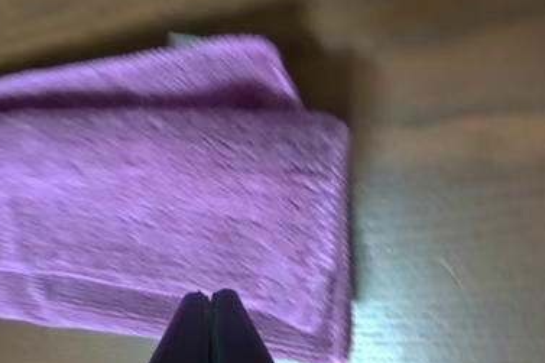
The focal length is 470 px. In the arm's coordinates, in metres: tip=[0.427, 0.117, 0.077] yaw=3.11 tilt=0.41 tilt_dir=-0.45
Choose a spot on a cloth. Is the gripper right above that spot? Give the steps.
Cloth: at (45, 197)
Going straight down, the gripper lands at: (283, 205)
Offset right in the image ≈ -0.101 m
Offset up in the image ≈ -0.012 m
Image right, in the arm's axes = (cos(yaw), sin(yaw)) = (cos(3.11), sin(3.11)) = (-1.000, 0.032)
Image up, in the arm's axes = (-sin(yaw), cos(yaw)) = (-0.032, -1.000)
Move = offset right × image right + offset up × image up = -0.101 × (-1.000, 0.032) + (-0.012) × (-0.032, -1.000) = (0.101, 0.009) m
Goal = tip + move = (0.427, 0.117) + (0.101, 0.009) = (0.528, 0.126) m
Length of the move = √(0.101² + 0.009²) = 0.101 m
Lined up (within 0.02 m)? 0.101 ≥ 0.02, so no
